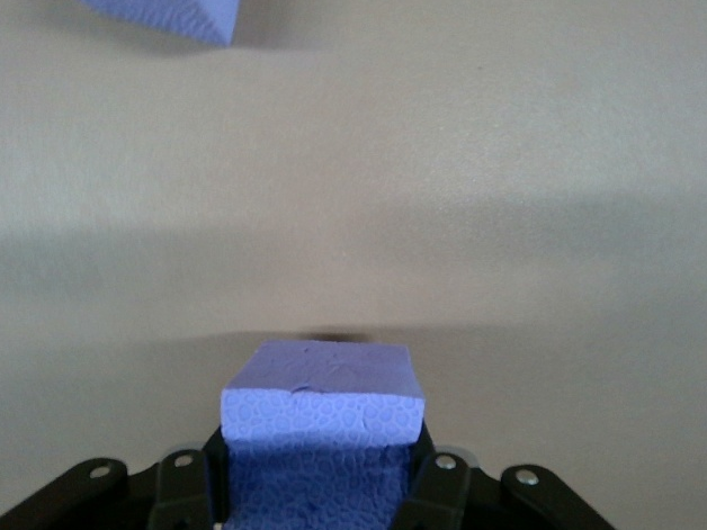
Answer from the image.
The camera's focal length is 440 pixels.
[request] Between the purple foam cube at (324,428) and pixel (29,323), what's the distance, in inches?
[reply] ~6.5 in
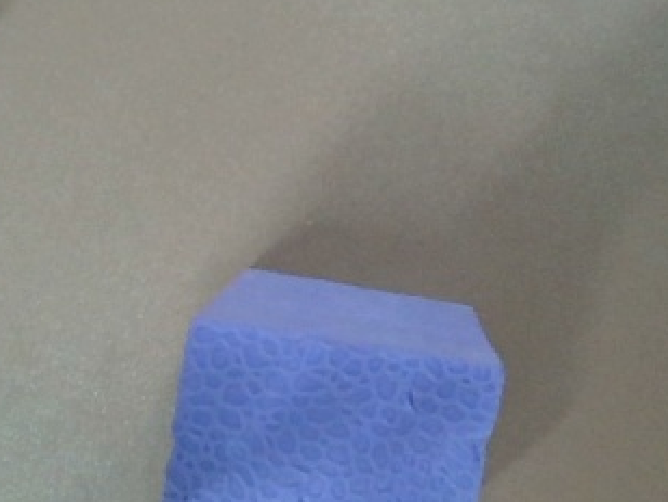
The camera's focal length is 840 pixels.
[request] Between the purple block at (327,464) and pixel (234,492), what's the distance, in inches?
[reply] ~0.7 in
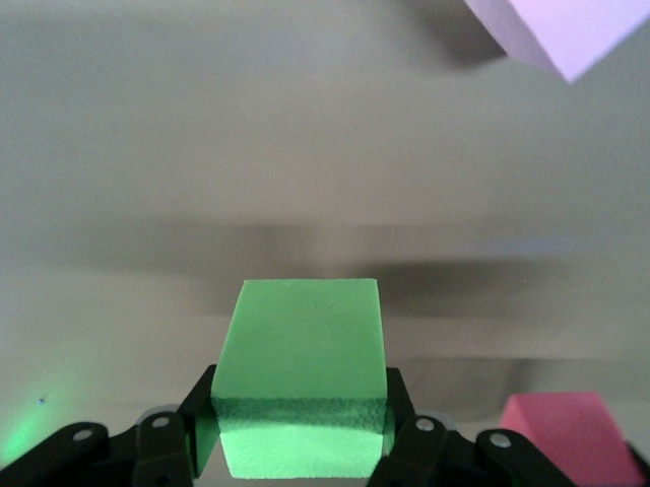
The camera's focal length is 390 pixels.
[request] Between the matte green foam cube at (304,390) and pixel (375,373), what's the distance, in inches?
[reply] ~1.0 in
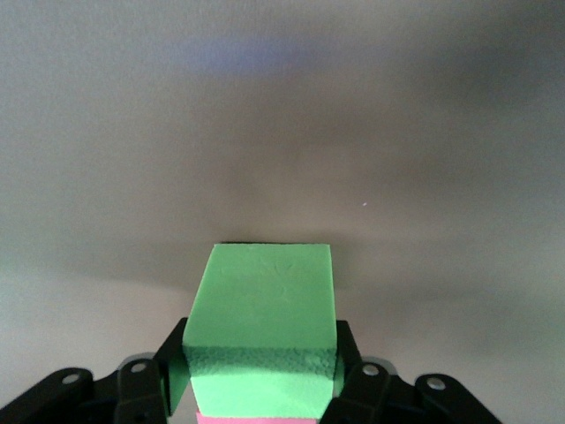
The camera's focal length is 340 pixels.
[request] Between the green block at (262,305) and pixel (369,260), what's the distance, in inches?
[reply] ~2.4 in
